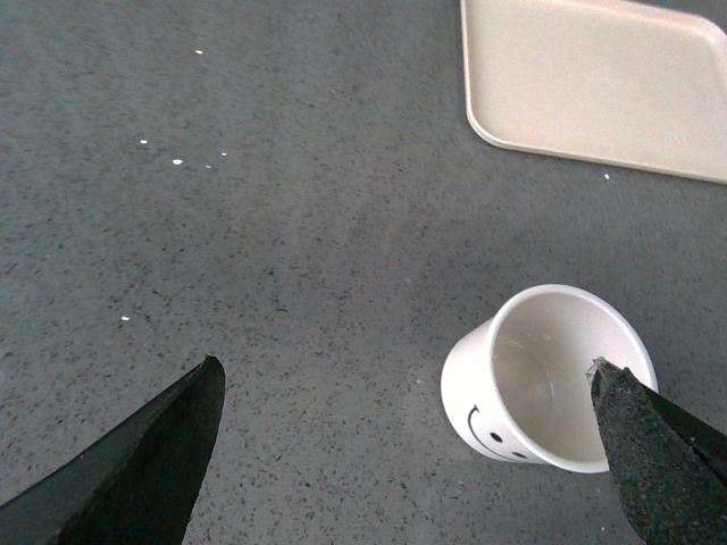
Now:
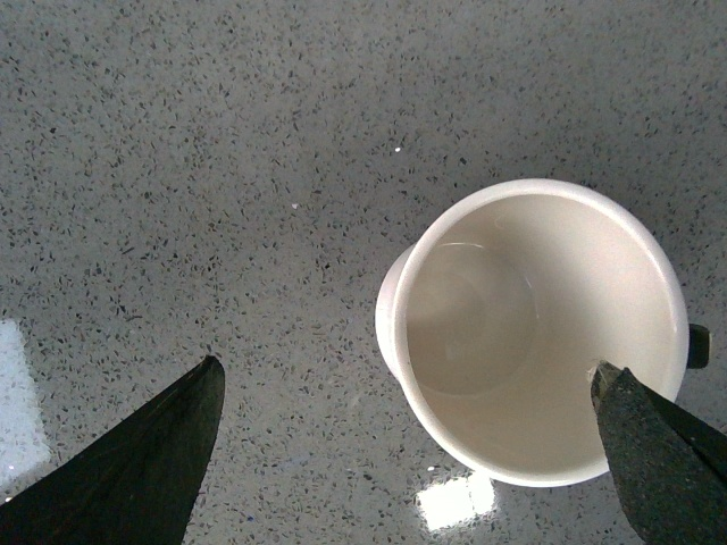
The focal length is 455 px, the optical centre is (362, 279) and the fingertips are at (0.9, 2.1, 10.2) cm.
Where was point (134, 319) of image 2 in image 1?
[281, 311]
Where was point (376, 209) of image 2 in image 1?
[459, 301]
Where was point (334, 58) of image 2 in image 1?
[457, 205]
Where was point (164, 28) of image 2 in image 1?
[362, 155]
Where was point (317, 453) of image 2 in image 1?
[372, 453]
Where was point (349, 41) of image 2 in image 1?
[468, 199]
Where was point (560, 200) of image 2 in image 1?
[576, 299]
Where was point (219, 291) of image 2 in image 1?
[343, 314]
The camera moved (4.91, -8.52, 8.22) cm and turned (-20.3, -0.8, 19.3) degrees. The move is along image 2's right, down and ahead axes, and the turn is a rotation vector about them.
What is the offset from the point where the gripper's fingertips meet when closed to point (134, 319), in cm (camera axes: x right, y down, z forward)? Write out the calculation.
In image 1: (281, 311)
Lens distortion: small
Without the rotation = (281, 311) rotated by (20.3, 0.8, -19.3) degrees = (273, 175)
Parallax in y = 175 - 319 = -144 px
Pixels from centre = 175 - 279 = -104 px
Depth = (focal length × move down - pixels from centre × move ahead) / parallax = (455 × (-8.52) - (-104) × 8.22) / (-144) = (-3876.6 - (-854.88)) / (-144) = -3021.72 / (-144) = 21.0 cm
Right of the camera = (x - centre x) × depth / focal length = (134 - 362) × 21.0 / 455 = -10.5 cm
Down from the camera = (y - centre y) × depth / focal length = (319 - 279) × 21.0 / 455 = 1.8 cm
Offset = (right, down, depth) - fingertips = (-10.5, 1.8, 21.0) - (0.9, 2.1, 10.2) = (-11.4, -0.3, 10.8) cm
Is that point where the fingertips would close? no
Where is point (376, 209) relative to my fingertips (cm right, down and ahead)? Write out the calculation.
In image 1: (459, 301)
Lens distortion: small
Without the rotation = (459, 301) rotated by (20.3, 0.8, -19.3) degrees = (445, 101)
Parallax in y = 101 - 209 = -108 px
Pixels from centre = 101 - 279 = -178 px
Depth = (focal length × move down - pixels from centre × move ahead) / parallax = (455 × (-8.52) - (-178) × 8.22) / (-108) = (-3876.6 - (-1463.16)) / (-108) = -2413.44 / (-108) = 22.3 cm
Right of the camera = (x - centre x) × depth / focal length = (376 - 362) × 22.3 / 455 = 0.7 cm
Down from the camera = (y - centre y) × depth / focal length = (209 - 279) × 22.3 / 455 = -3.4 cm
Offset = (right, down, depth) - fingertips = (0.7, -3.4, 22.3) - (0.9, 2.1, 10.2) = (-0.2, -5.5, 12.1) cm
Is that point where the fingertips would close? no
